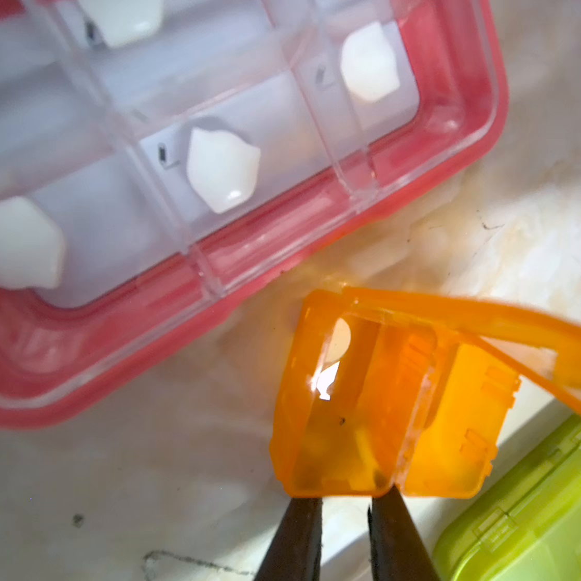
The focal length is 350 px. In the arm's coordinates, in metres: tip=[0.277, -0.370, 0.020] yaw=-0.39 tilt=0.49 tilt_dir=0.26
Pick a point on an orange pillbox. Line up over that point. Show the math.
Orange pillbox: at (379, 419)
Going straight down, the gripper lands at: (331, 482)
Offset right in the picture: about 0.008 m
Offset up in the picture: about 0.024 m
Picture right, in the arm's axes = (cos(yaw), sin(yaw)) = (cos(-0.39), sin(-0.39)) = (0.925, -0.380)
Picture up, in the arm's axes = (-sin(yaw), cos(yaw)) = (0.380, 0.925)
Move = offset right * picture right + offset up * picture up = 0.008 * (0.925, -0.380) + 0.024 * (0.380, 0.925) = (0.017, 0.019) m
Goal = tip + move = (0.277, -0.370) + (0.017, 0.019) = (0.294, -0.351) m
Distance to move = sqrt(0.017^2 + 0.019^2) = 0.025 m
Lined up already (within 0.02 m)? 0.025 >= 0.02, so no
